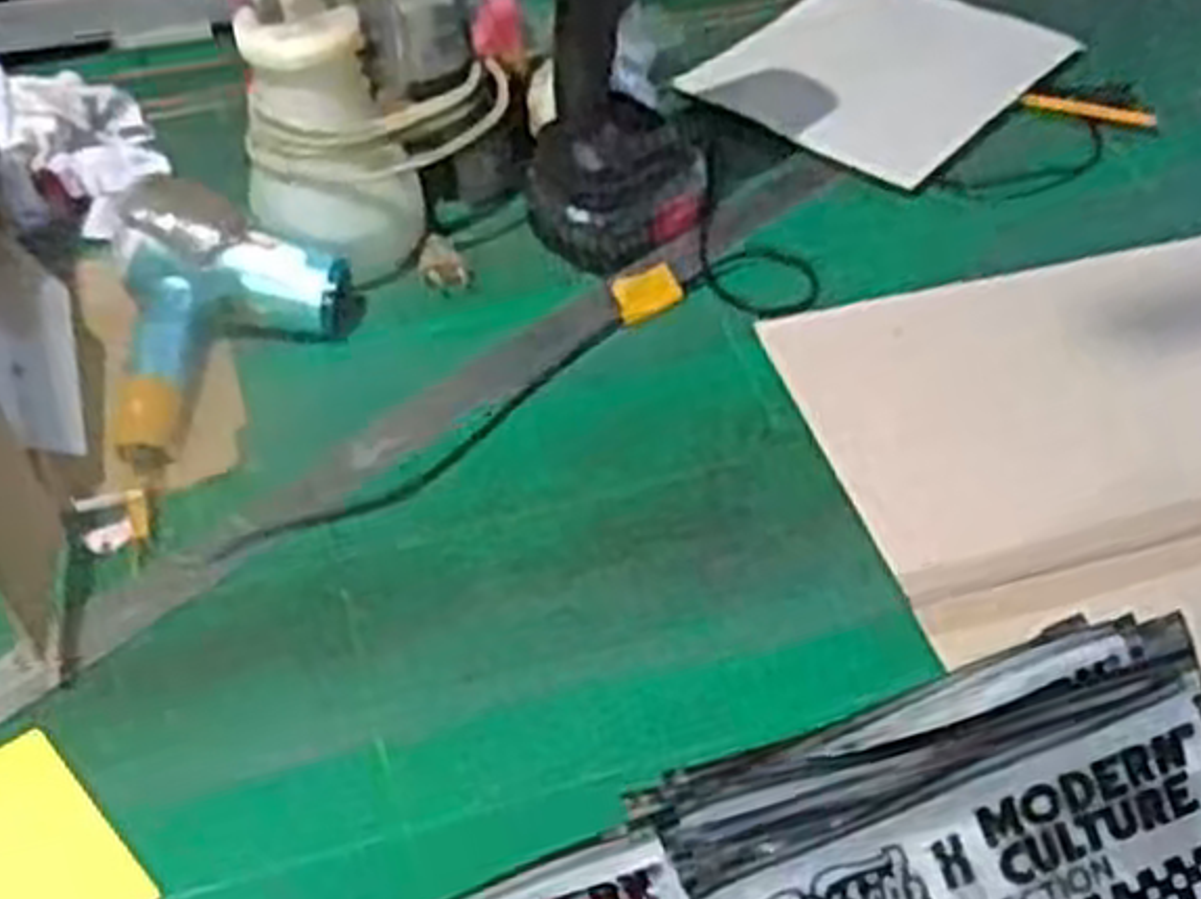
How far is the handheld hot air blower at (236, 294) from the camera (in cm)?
92.1
